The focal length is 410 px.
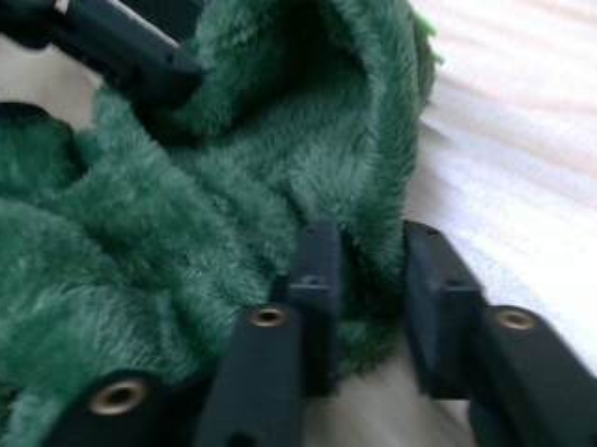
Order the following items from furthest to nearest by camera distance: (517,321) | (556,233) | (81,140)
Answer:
(81,140) → (556,233) → (517,321)

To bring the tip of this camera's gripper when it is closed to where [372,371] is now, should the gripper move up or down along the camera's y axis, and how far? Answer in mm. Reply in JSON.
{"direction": "down", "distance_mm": 30}

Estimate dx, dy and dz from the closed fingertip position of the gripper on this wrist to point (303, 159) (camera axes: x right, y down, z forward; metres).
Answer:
(-0.015, -0.026, 0.009)

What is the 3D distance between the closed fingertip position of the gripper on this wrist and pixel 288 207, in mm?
23

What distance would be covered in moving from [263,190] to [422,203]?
5.0cm

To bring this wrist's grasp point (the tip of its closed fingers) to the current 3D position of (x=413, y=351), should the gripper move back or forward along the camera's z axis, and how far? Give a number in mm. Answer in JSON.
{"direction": "back", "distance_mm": 28}

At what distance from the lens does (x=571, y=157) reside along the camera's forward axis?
118 millimetres

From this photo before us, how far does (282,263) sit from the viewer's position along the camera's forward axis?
0.10 meters

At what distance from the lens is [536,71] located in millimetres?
134

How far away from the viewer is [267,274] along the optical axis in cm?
10.2

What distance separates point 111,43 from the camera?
0.10m

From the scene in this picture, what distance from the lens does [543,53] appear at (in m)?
0.14

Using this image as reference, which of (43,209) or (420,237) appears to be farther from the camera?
(43,209)

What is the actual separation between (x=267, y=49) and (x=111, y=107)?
0.180ft

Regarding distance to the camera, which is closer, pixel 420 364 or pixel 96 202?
pixel 420 364

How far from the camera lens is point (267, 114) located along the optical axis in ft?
0.46

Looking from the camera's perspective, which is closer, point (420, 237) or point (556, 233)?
point (420, 237)

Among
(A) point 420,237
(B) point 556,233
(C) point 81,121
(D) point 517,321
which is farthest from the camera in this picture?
(C) point 81,121

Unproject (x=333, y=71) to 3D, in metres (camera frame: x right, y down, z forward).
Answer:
(0.011, -0.047, 0.124)

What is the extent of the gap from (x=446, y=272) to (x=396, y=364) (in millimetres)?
33

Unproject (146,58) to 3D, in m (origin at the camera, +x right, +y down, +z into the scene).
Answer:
(-0.039, -0.043, 0.107)

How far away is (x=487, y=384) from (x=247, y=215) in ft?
0.25

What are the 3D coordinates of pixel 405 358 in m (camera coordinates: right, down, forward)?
(0.025, 0.032, 0.093)

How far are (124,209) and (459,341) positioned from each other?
9.9cm

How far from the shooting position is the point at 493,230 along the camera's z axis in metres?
0.12

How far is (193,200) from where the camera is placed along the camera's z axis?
120 millimetres
